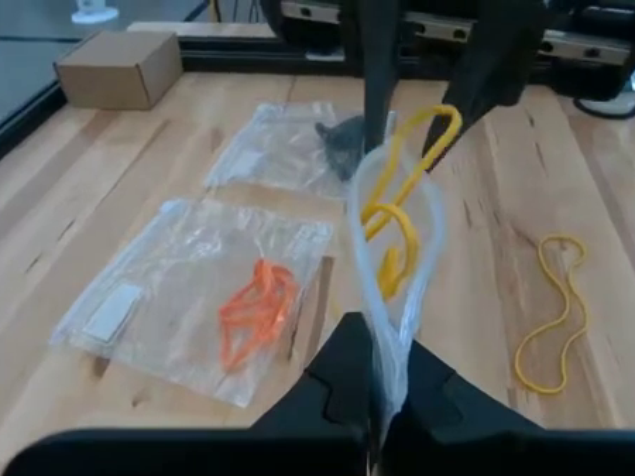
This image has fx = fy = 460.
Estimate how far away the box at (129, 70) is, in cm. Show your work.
Physical size ~ 14.0 cm
Opposite edges: (57, 70), (181, 70)
Size in the image = 181 - 57 = 124 px
Distance = focal length * physical size / size in the image = 460 * 14.0 / 124 = 51.9 cm
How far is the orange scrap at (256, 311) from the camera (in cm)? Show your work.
Physical size ~ 7.9 cm
Opposite edges: (220, 358), (288, 272)
Size in the image = sqrt((288 - 220)**2 + (358 - 272)**2) = 110 px
Distance = focal length * physical size / size in the image = 460 * 7.9 / 110 = 33.0 cm
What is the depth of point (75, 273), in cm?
34.7
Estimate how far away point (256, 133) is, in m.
0.478
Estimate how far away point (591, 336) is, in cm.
29.6
